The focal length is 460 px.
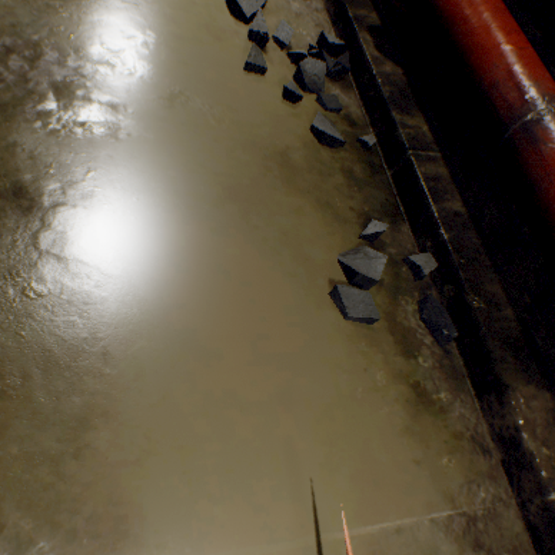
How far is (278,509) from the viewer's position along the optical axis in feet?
3.47

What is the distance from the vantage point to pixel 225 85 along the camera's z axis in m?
1.85

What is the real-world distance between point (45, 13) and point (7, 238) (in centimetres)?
99

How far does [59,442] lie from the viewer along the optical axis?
3.10 ft

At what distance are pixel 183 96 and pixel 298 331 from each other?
0.98m

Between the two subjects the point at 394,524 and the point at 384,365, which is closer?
the point at 394,524

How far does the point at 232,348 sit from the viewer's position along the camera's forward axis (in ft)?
4.09

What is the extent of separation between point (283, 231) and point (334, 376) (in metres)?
0.52

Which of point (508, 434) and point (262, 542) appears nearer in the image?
point (262, 542)

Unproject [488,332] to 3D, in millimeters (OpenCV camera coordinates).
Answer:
(656, 183, 1499)

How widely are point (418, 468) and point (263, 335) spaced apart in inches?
22.5

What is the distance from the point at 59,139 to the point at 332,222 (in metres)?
0.93

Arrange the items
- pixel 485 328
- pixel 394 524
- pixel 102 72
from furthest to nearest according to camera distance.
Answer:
pixel 102 72 > pixel 485 328 > pixel 394 524

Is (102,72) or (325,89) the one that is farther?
(325,89)

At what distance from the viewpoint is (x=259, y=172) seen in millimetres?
1668

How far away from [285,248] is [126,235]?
1.67ft

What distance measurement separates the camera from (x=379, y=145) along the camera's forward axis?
2.02m

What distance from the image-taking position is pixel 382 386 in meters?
1.38

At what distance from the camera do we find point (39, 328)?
1.06m

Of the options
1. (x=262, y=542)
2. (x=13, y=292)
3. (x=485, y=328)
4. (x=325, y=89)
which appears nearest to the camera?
(x=262, y=542)

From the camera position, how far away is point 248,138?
1.74 metres

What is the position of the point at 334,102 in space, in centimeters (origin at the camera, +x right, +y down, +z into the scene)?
(22, -71, 202)

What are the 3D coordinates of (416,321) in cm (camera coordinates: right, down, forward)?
(46, 16, 158)
